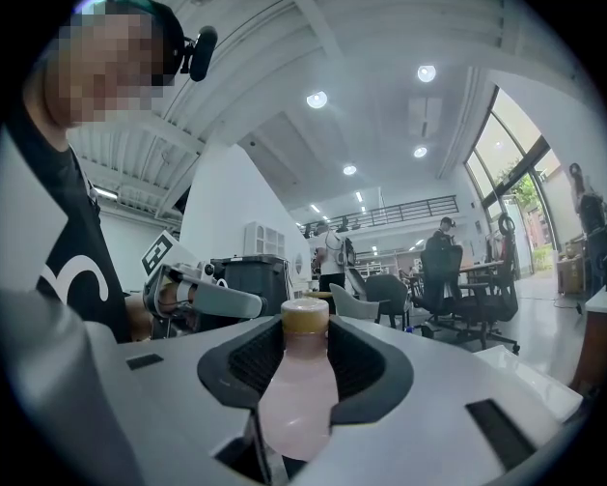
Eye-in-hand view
- What's the difference between how far pixel (x=281, y=251) is and how far pixel (x=199, y=176) is from the camera? [metres] Format: JSON
- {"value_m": 2.08}
- In this picture, how far from the camera is pixel (x=406, y=322)? [metres] Format: JSON
- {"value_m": 1.36}
- Measure the straight-line distance from pixel (x=177, y=214) to pixel (x=340, y=212). [metres] Format: JSON
- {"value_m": 7.03}
- Could you estimate how much farther pixel (x=340, y=212) is from the camera than pixel (x=177, y=214)? [metres] Format: JSON
- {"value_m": 4.81}
- What's the depth of pixel (x=235, y=313) in this frame? [metres] Format: JSON
- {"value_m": 0.15}
- In this picture, how far from the camera is pixel (x=428, y=153)? [metres] Format: JSON
- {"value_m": 4.24}
- Between pixel (x=199, y=176) and pixel (x=281, y=251), how far is it? [metres] Format: JSON
- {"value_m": 2.33}
